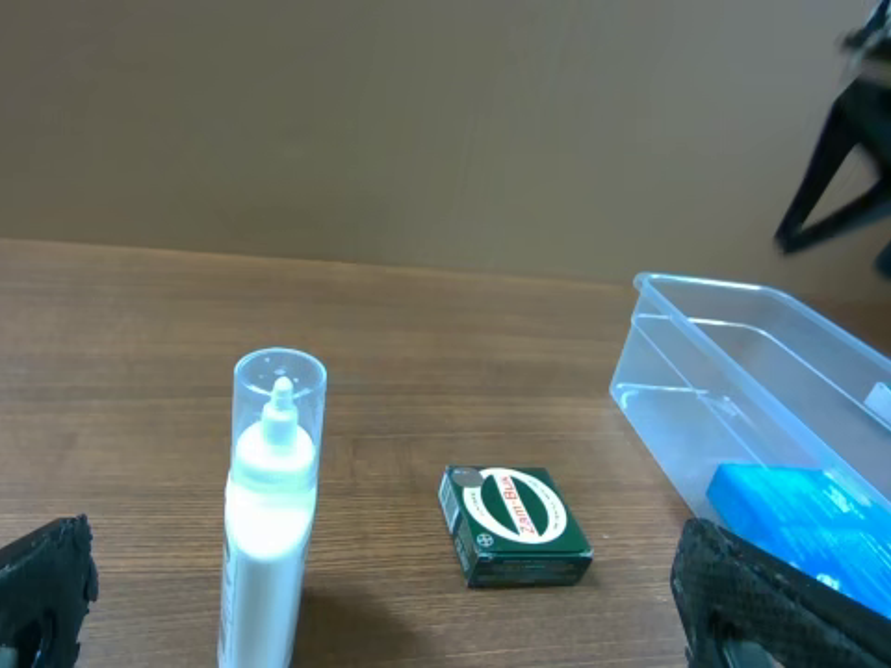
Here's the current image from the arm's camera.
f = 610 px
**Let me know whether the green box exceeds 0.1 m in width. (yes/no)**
no

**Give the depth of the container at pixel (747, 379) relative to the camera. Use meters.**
About 0.330 m.

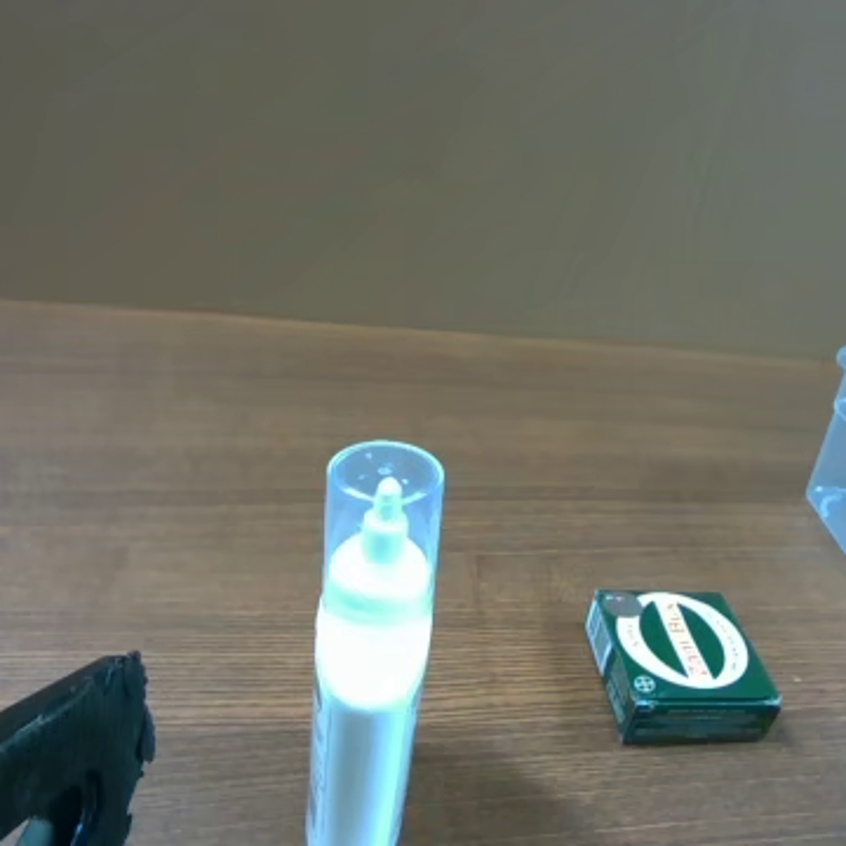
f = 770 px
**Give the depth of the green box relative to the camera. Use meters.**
About 0.300 m.

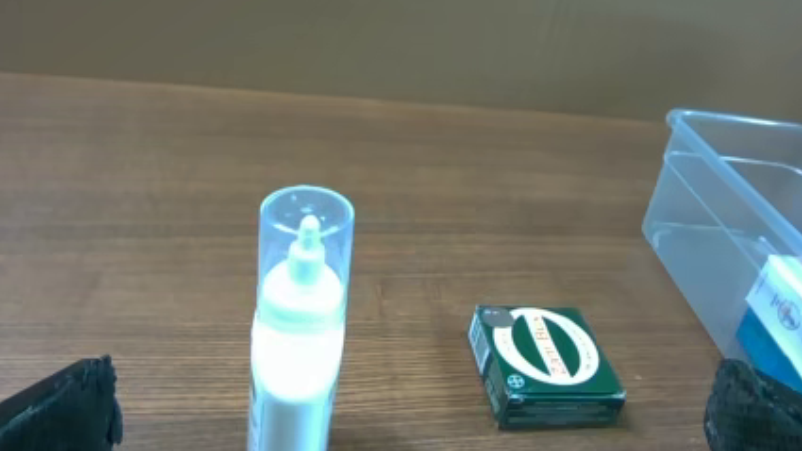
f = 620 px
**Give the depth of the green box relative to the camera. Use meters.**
About 0.301 m.

